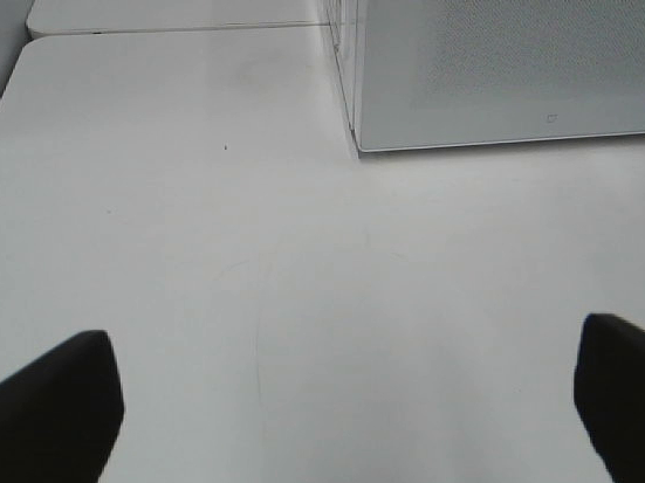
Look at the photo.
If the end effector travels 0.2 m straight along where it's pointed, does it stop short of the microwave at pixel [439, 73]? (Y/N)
Y
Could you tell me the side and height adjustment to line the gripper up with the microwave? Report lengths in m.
0.077 m to the right, 0.044 m up
